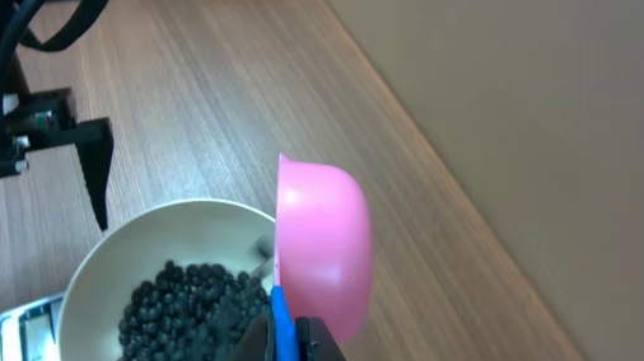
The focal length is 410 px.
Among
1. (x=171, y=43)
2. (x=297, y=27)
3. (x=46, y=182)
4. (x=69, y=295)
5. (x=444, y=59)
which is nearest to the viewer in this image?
(x=69, y=295)

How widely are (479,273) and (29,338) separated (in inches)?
15.96

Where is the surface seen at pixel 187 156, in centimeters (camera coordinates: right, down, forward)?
(-14.6, -2.6, 43.7)

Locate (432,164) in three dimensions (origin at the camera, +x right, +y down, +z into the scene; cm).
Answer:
(13.0, -1.9, 50.3)

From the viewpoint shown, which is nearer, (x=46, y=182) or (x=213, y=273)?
(x=213, y=273)

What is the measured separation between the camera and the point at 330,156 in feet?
1.57

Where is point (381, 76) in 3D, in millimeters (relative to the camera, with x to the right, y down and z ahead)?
(80, -143, 579)

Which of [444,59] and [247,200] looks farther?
[444,59]

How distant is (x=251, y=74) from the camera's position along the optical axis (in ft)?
1.74

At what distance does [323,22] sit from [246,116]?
0.23 meters

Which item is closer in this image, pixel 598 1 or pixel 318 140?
pixel 598 1

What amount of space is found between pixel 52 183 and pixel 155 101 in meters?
0.15

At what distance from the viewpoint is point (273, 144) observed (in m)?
0.47

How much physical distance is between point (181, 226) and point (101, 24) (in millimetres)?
383

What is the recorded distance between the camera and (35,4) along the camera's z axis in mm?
190

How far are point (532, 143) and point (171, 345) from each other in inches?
14.23

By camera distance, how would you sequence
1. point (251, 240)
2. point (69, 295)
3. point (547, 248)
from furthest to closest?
point (547, 248)
point (251, 240)
point (69, 295)

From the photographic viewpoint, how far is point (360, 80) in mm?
566

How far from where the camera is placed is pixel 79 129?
9.49 inches

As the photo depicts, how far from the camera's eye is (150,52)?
0.52 m

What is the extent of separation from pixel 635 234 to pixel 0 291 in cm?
52.0

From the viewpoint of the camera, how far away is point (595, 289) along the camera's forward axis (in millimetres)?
384

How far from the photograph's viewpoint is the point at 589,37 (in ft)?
1.11
